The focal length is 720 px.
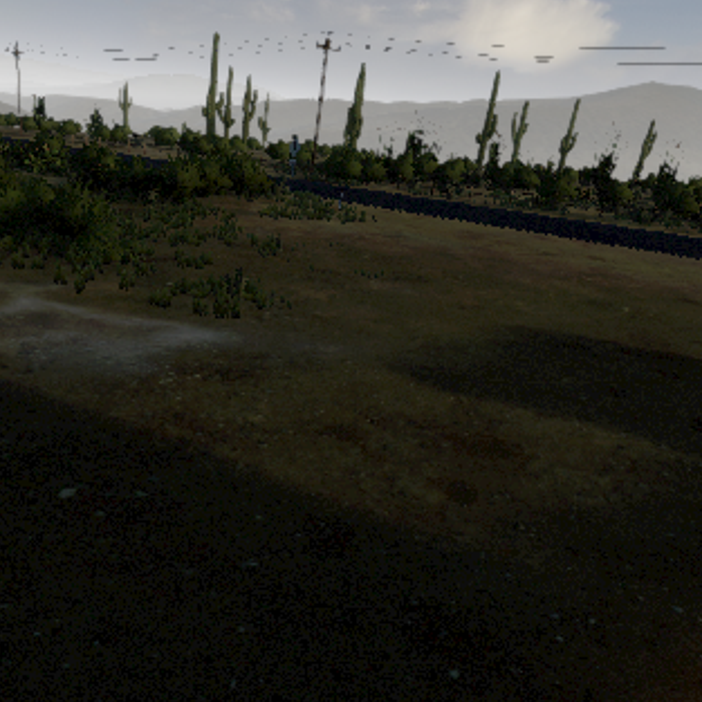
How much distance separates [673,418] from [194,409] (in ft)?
22.6

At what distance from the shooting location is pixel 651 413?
36.5 ft

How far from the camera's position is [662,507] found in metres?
7.96

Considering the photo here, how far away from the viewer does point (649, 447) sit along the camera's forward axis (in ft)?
31.5

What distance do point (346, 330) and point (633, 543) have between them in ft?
25.8

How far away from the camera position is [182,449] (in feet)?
26.0

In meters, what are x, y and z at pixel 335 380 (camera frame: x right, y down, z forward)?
(-0.26, 0.46, 10.85)

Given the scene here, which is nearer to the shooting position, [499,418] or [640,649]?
[640,649]

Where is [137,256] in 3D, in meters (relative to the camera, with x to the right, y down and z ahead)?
(-5.39, -2.33, 18.19)

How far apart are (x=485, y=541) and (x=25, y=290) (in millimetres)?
12001

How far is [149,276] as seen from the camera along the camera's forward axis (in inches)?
690

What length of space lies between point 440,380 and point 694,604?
5.82 meters

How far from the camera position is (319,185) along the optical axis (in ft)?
151

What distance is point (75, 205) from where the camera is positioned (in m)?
20.4

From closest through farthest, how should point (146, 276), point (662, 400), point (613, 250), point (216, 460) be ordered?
point (216, 460), point (662, 400), point (146, 276), point (613, 250)

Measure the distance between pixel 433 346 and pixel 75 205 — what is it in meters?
12.2

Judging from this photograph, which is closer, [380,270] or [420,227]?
[380,270]

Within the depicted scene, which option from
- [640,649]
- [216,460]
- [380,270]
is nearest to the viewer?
[640,649]

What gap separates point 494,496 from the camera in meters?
7.81

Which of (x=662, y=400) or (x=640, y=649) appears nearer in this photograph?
(x=640, y=649)

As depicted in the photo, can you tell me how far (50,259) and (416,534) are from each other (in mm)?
15002

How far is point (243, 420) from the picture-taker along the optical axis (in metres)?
9.02

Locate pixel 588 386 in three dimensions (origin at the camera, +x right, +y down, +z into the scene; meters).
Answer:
(3.72, 0.65, 12.14)
